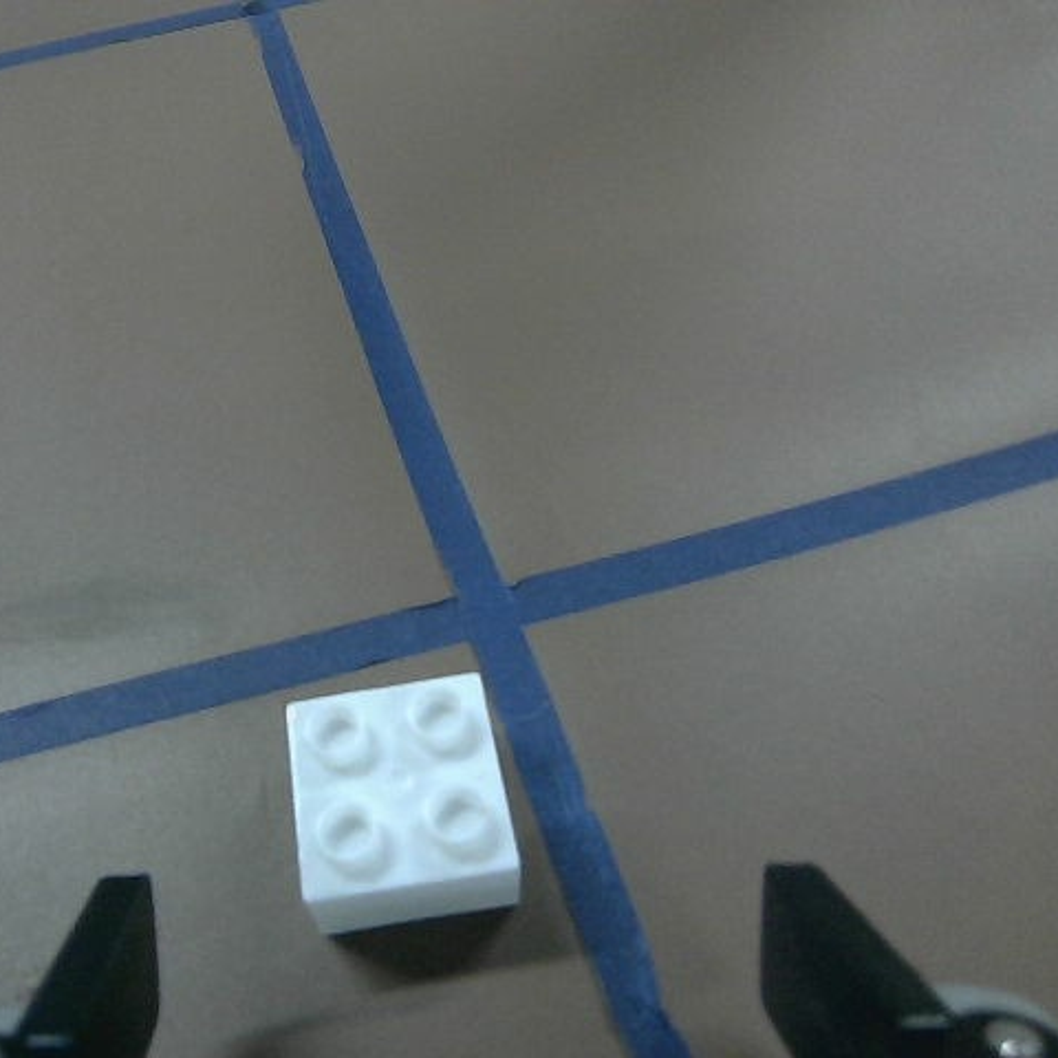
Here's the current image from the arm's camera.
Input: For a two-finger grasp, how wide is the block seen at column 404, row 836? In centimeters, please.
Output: Approx. 3.1 cm.
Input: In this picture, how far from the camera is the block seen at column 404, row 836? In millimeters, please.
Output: Approx. 149 mm.
